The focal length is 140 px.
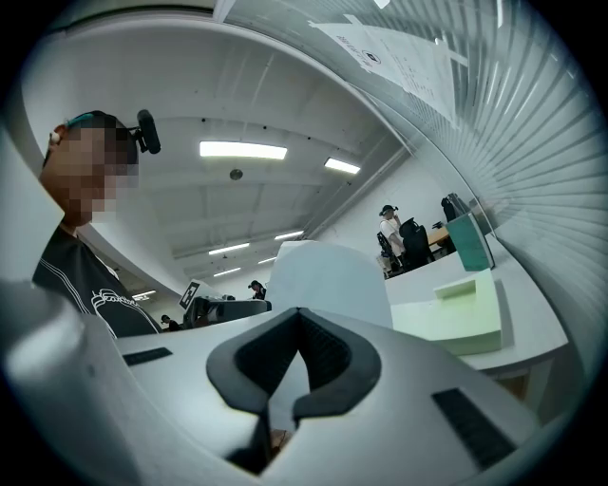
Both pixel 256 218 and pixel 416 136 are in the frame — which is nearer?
pixel 416 136

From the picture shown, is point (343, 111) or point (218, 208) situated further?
point (218, 208)

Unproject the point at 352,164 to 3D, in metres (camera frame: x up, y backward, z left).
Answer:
(1.731, -2.908, -1.158)

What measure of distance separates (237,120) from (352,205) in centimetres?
414.0

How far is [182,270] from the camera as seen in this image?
4.44 m

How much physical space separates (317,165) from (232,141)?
8.894 feet

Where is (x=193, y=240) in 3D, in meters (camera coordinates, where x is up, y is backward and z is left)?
(0.024, -3.922, 3.420)

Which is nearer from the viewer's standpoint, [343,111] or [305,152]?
[343,111]

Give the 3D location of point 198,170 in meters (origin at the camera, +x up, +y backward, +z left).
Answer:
(1.348, -2.211, 1.957)

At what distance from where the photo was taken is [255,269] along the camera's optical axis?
636.4 cm

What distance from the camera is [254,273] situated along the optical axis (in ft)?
20.52

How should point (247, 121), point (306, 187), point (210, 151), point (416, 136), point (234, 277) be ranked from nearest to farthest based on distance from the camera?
1. point (210, 151)
2. point (247, 121)
3. point (416, 136)
4. point (306, 187)
5. point (234, 277)

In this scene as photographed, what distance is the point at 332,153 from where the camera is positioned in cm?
339.3

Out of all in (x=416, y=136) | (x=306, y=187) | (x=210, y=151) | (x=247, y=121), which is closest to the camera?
(x=210, y=151)

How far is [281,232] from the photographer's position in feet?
19.95

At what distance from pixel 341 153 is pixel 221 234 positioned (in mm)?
4413

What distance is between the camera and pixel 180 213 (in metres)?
2.83

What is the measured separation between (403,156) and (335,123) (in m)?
2.20

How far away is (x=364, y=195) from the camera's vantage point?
14.244 ft

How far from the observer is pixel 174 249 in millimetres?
3724

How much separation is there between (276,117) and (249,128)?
0.50 meters

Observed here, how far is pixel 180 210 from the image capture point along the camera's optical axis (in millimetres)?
2757

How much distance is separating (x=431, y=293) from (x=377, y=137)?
4.17 meters
